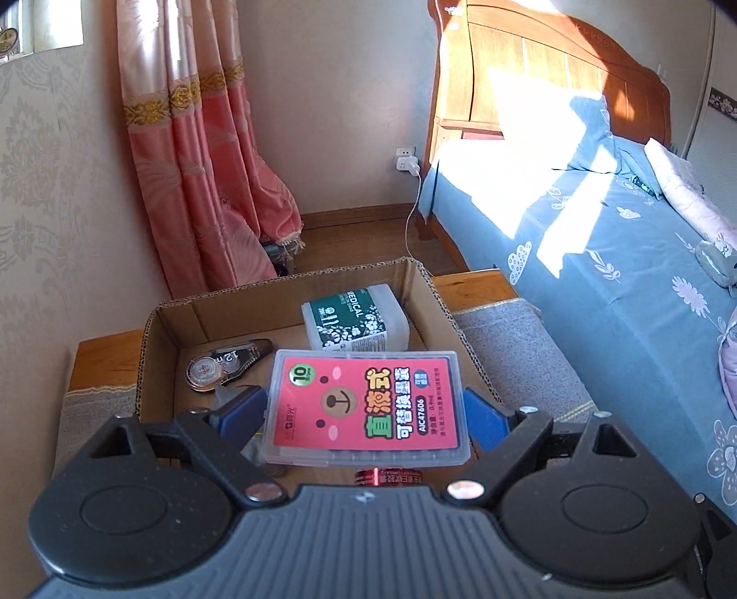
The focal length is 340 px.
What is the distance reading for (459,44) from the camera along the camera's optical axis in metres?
0.887

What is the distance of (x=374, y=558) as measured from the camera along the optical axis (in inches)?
1.68

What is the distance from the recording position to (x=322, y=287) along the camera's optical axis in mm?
313

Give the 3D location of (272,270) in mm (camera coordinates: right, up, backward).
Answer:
(-282, 123, -1031)

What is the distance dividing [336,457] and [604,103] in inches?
68.87

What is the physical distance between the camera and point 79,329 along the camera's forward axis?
345 mm

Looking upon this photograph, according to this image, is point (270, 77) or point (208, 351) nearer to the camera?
point (208, 351)

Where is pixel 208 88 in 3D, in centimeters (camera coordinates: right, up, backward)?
(-35.3, 50.1, -60.1)

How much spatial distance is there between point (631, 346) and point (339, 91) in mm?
1179

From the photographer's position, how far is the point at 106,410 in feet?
0.839

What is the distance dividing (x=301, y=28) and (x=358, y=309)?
1.102 m

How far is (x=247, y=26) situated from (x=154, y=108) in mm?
626

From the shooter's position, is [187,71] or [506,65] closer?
[187,71]

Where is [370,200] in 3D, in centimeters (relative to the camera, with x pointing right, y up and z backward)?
(2.4, 47.0, -142.9)

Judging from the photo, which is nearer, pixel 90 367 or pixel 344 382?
pixel 344 382

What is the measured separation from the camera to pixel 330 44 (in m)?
0.914

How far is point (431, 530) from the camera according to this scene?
50 mm

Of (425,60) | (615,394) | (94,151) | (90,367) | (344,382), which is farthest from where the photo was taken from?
(425,60)

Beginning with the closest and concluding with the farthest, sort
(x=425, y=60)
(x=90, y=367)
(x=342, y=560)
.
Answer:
(x=342, y=560) → (x=90, y=367) → (x=425, y=60)

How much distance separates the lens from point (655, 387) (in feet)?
1.496

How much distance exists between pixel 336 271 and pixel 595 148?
1.393m

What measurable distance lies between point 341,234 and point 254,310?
1.136 meters

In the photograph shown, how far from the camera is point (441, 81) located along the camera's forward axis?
97.6 centimetres
